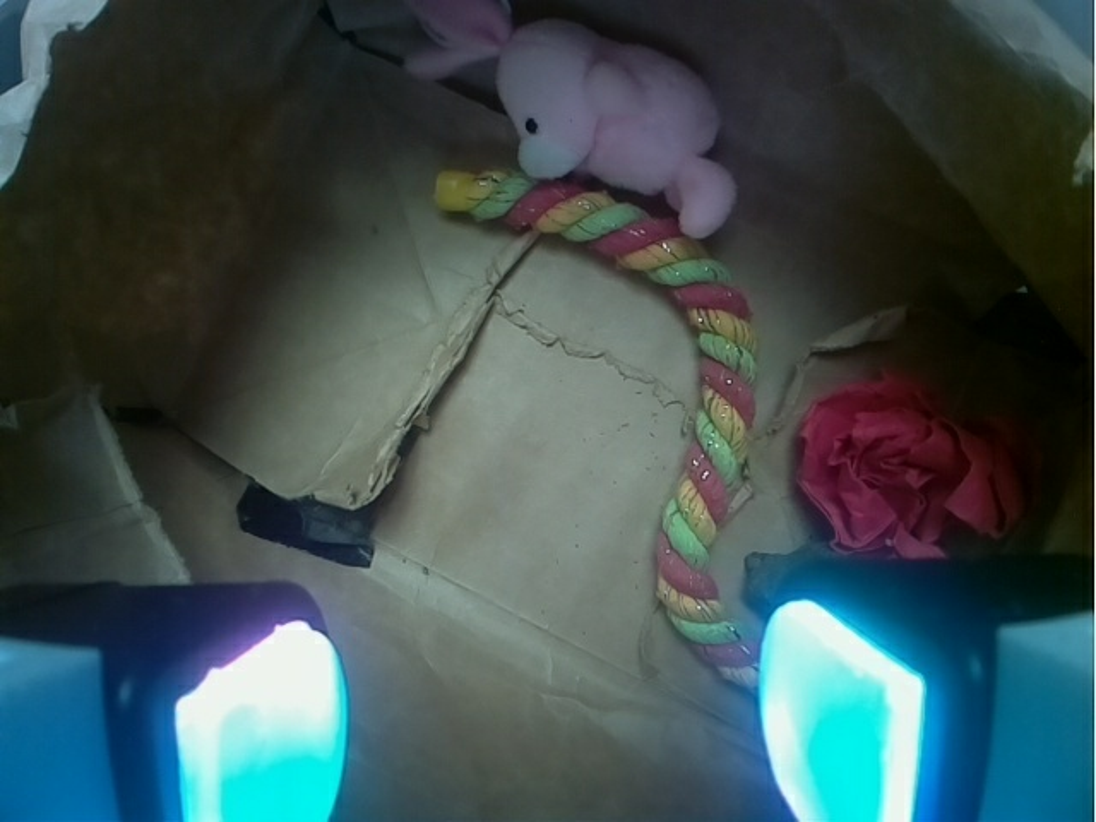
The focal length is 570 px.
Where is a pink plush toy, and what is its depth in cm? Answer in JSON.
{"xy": [600, 107], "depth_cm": 14.8}
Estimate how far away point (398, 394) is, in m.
0.19
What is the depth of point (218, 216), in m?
0.19
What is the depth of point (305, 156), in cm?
19.9
